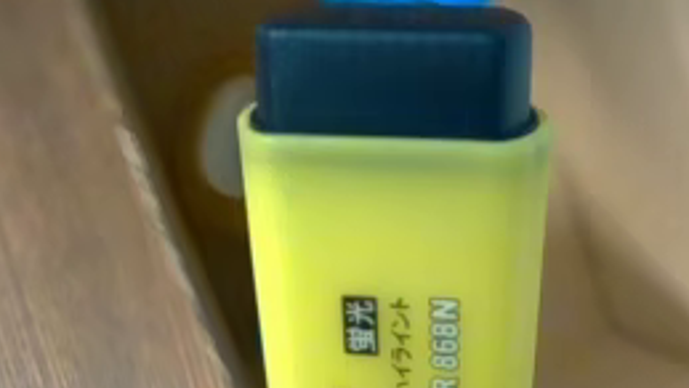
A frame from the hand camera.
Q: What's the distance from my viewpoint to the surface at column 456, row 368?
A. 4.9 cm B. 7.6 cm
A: B. 7.6 cm
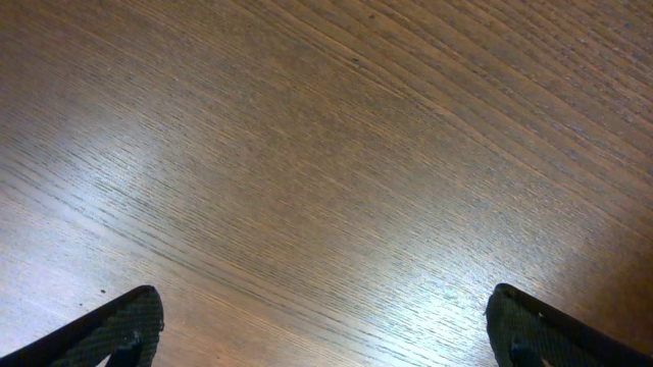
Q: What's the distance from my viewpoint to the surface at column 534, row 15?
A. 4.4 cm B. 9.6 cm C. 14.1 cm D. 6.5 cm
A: C. 14.1 cm
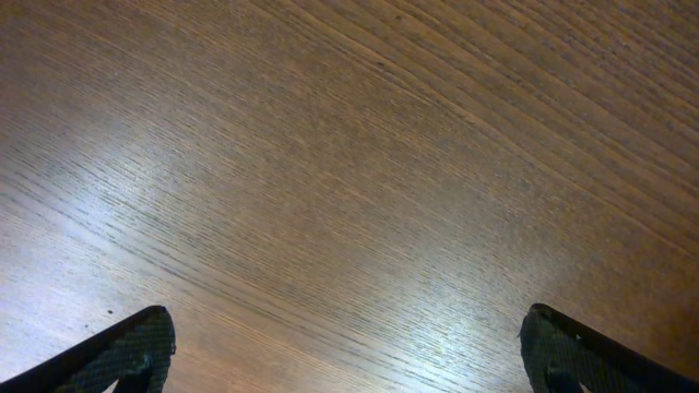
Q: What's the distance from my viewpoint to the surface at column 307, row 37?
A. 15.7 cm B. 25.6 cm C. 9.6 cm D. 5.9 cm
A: A. 15.7 cm
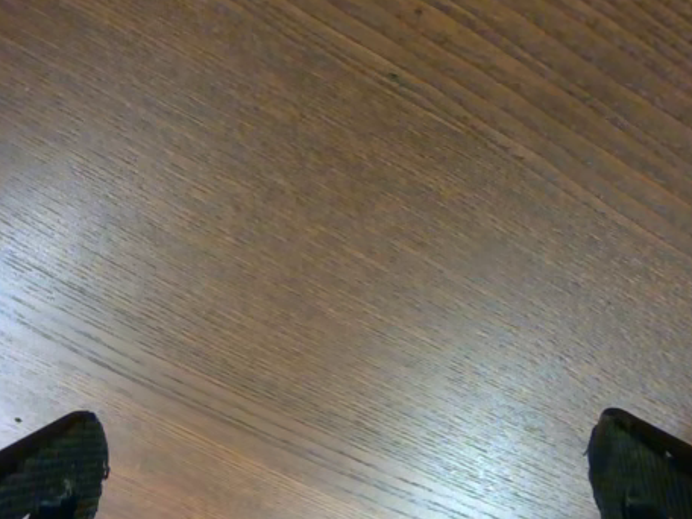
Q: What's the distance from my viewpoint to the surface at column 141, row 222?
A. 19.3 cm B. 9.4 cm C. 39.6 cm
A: A. 19.3 cm
